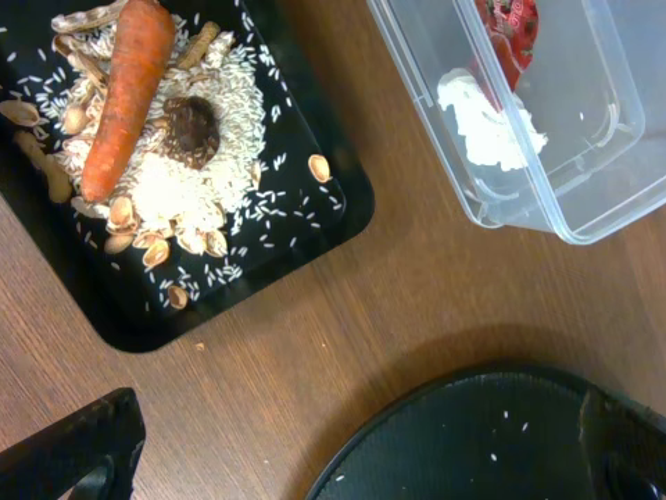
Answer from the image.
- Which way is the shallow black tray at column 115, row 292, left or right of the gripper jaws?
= left
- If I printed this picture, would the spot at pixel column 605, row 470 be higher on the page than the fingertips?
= no
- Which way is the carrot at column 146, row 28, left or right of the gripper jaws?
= left
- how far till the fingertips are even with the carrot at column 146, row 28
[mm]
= 217
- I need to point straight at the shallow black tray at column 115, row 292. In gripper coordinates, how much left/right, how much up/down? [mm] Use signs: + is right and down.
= -162, 80
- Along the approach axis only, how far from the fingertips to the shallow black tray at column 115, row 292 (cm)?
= 17.9
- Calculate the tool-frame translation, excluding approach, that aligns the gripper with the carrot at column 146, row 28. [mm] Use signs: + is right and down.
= -126, -74
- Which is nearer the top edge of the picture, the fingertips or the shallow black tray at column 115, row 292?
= the shallow black tray at column 115, row 292
